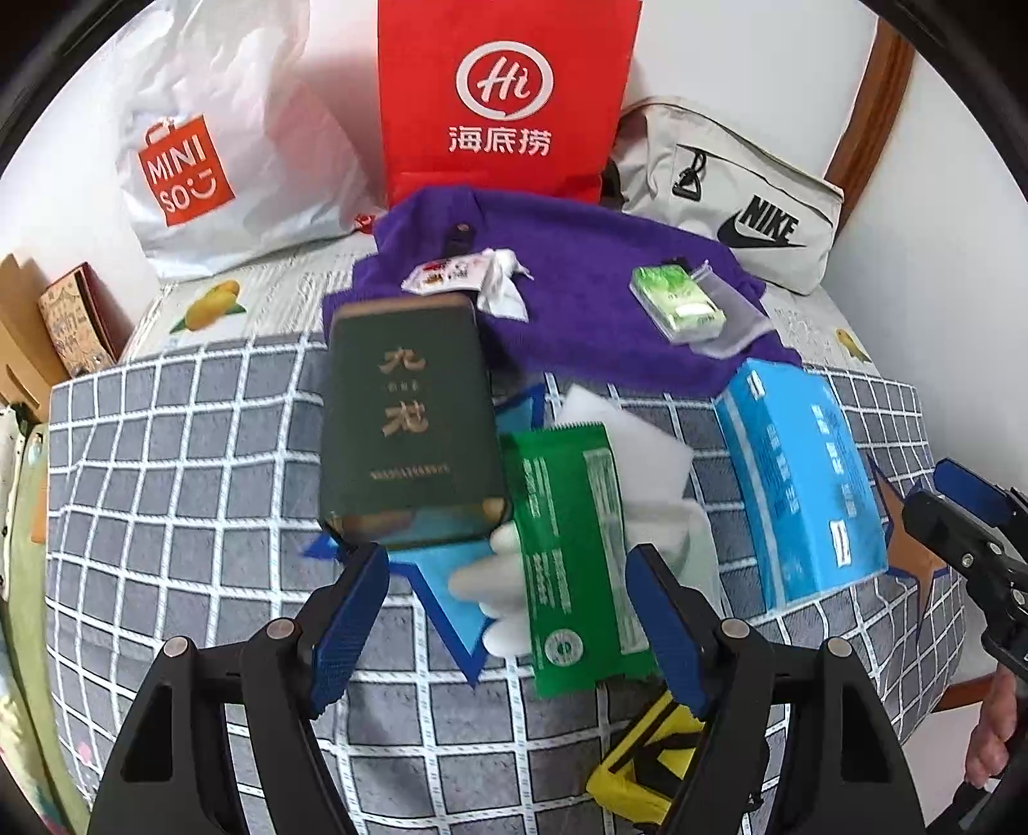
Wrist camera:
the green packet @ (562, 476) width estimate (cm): 5
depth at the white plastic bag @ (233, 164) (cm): 19
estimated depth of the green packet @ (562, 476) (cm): 18
